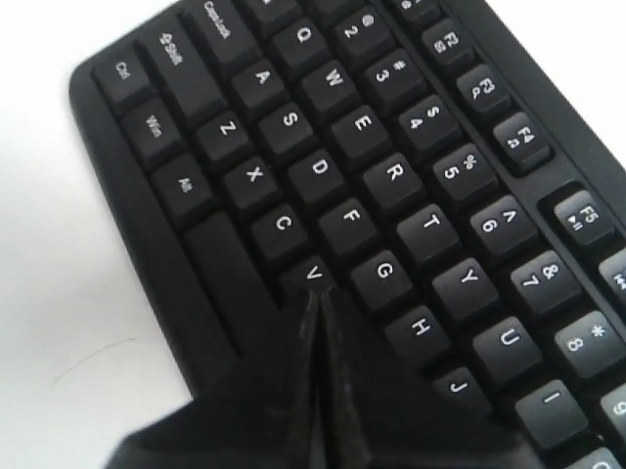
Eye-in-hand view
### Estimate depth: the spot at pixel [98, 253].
173 millimeters

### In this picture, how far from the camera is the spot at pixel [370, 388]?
71 millimeters

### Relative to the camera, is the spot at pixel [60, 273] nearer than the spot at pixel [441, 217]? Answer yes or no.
no

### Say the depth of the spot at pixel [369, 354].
84 millimeters

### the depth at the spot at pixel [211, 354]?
147 millimeters

